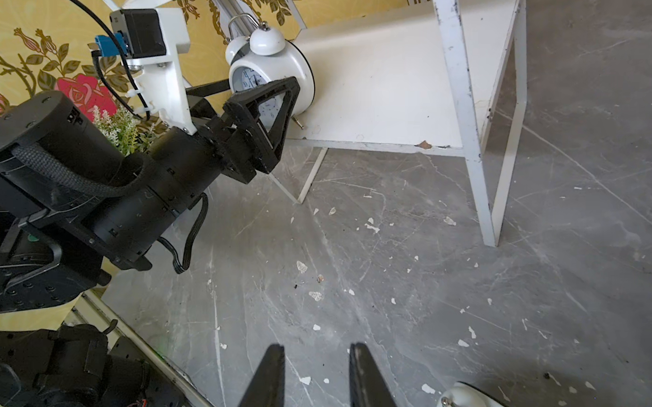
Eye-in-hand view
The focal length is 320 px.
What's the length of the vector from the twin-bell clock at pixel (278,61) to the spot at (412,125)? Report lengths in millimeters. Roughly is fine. 139
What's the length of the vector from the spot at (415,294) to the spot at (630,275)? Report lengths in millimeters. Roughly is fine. 189
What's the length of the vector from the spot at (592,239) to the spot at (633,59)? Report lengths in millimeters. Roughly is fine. 241
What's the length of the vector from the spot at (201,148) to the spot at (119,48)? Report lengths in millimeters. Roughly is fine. 83
